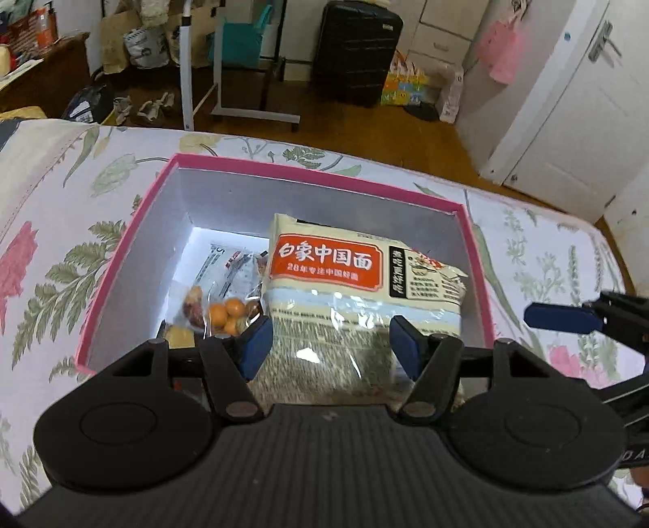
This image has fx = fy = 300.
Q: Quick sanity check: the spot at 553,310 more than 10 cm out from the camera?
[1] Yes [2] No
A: 1
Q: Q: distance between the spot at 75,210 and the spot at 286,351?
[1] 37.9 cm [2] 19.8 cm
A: 1
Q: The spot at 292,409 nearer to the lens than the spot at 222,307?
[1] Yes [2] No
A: 1
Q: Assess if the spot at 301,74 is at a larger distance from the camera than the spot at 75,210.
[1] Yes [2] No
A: 1
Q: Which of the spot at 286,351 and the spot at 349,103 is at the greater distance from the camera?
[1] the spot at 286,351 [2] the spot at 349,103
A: 2
